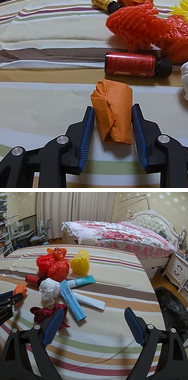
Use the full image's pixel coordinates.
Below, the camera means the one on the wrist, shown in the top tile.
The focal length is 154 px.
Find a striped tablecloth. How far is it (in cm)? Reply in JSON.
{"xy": [10, 60], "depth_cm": 17.9}
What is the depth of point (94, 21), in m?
0.239
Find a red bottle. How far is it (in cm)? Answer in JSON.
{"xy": [135, 67], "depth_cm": 15.2}
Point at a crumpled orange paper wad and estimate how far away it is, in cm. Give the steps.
Pixel: (113, 107)
Edge pixels: (111, 80), (111, 142)
Apparent size = 142 - 80 = 62 px
Actual size ~ 5.0 cm
Depth = focal length * actual size / apparent size = 154 * 5.0 / 62 = 12.4 cm
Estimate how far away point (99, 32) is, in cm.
21.8
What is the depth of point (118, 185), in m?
0.095
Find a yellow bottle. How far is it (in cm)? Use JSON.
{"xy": [103, 2], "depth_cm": 25.3}
